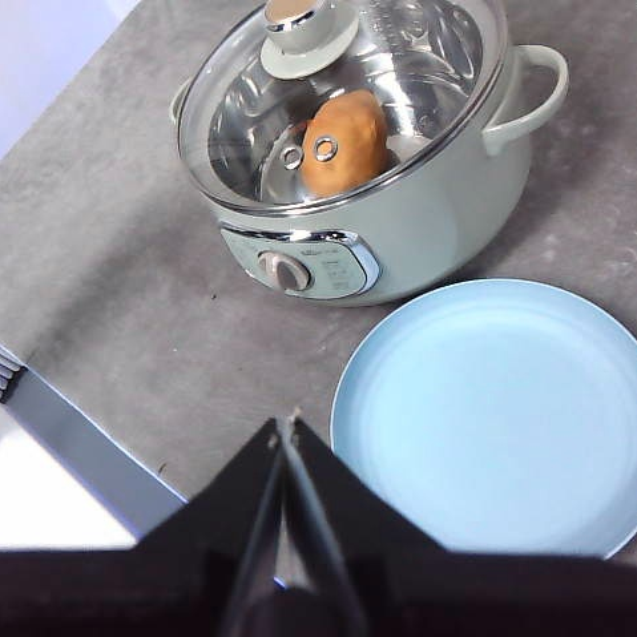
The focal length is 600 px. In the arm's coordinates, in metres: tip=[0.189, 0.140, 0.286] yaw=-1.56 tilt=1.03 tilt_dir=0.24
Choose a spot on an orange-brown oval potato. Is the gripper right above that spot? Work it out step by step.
Orange-brown oval potato: pixel (351, 119)
Going straight down, the gripper lands at: (451, 623)
Gap right in the picture ~ -0.008 m
Gap up in the picture ~ 0.310 m
Picture right, in the arm's axes = (cos(yaw), sin(yaw)) = (cos(-1.56), sin(-1.56)) = (0.011, -1.000)
Picture up, in the arm's axes = (-sin(yaw), cos(yaw)) = (1.000, 0.011)
Move = gap right * picture right + gap up * picture up = -0.008 * (0.011, -1.000) + 0.310 * (1.000, 0.011) = (0.310, 0.011) m
Goal = tip + move = (0.189, 0.140) + (0.310, 0.011) = (0.499, 0.151) m
Distance to move = sqrt(0.310**2 + 0.011**2) = 0.310 m
Lined up (within 0.02 m)? 0.310 >= 0.02, so no
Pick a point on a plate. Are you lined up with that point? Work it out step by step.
Plate: pixel (500, 408)
Going straight down, the gripper lands at: (451, 623)
Gap right in the picture ~ 0.051 m
Gap up in the picture ~ 0.121 m
Picture right, in the arm's axes = (cos(yaw), sin(yaw)) = (cos(-1.56), sin(-1.56)) = (0.011, -1.000)
Picture up, in the arm's axes = (-sin(yaw), cos(yaw)) = (1.000, 0.011)
Move = gap right * picture right + gap up * picture up = 0.051 * (0.011, -1.000) + 0.121 * (1.000, 0.011) = (0.122, -0.050) m
Goal = tip + move = (0.189, 0.140) + (0.122, -0.050) = (0.311, 0.090) m
Distance to move = sqrt(0.122**2 + (-0.050)**2) = 0.132 m
Lined up (within 0.02 m)? 0.132 >= 0.02, so no
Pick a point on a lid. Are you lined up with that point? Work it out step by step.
Lid: pixel (426, 56)
Going straight down, the gripper lands at: (451, 623)
Gap right in the picture ~ 0.052 m (measured parallel to the ground, though from here the point appears left of the landing spot)
Gap up in the picture ~ 0.384 m
Picture right, in the arm's axes = (cos(yaw), sin(yaw)) = (cos(-1.56), sin(-1.56)) = (0.011, -1.000)
Picture up, in the arm's axes = (-sin(yaw), cos(yaw)) = (1.000, 0.011)
Move = gap right * picture right + gap up * picture up = 0.052 * (0.011, -1.000) + 0.384 * (1.000, 0.011) = (0.385, -0.048) m
Goal = tip + move = (0.189, 0.140) + (0.385, -0.048) = (0.574, 0.092) m
Distance to move = sqrt(0.385**2 + (-0.048)**2) = 0.388 m
Lined up (within 0.02 m)? 0.388 >= 0.02, so no
